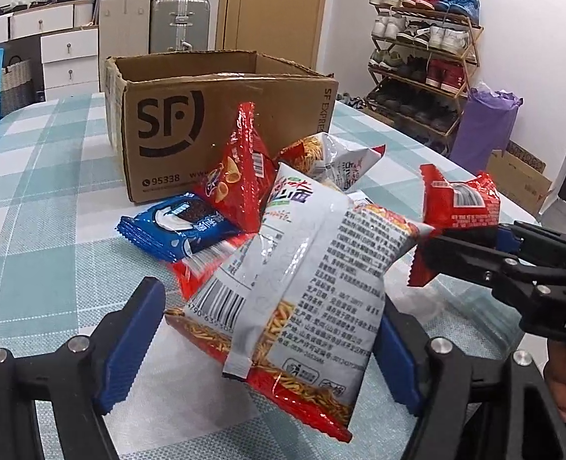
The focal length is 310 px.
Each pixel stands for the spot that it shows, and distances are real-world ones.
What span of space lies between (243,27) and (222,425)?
120.49 inches

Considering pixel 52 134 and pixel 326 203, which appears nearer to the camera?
pixel 326 203

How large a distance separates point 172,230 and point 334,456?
21.3 centimetres

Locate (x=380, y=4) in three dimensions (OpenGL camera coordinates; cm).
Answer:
(85.3, 181.1, -194.6)

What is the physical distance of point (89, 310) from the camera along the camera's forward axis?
0.21 m

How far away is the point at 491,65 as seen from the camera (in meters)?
1.65

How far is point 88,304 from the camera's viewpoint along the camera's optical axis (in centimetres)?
21.4

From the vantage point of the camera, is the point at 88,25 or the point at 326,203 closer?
the point at 326,203

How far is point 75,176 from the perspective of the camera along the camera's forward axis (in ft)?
1.17

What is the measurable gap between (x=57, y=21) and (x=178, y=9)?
944 millimetres

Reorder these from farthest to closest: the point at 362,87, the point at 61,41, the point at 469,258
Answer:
the point at 362,87
the point at 61,41
the point at 469,258

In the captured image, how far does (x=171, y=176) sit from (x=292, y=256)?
0.926 feet

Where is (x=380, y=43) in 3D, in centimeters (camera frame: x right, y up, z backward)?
(90.3, 162.7, -228.5)

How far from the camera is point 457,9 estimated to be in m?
1.47

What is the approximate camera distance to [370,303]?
9.2cm

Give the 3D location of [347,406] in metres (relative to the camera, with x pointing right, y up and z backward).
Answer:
(0.022, -0.058, -0.088)

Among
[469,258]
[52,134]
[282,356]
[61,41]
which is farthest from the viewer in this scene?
[61,41]

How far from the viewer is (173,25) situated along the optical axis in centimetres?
180.3

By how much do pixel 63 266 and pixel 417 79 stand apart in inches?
98.38

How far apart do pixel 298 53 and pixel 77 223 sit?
3.30 meters

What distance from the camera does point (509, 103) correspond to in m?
1.45

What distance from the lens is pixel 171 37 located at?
1856mm

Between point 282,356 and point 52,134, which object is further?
point 52,134
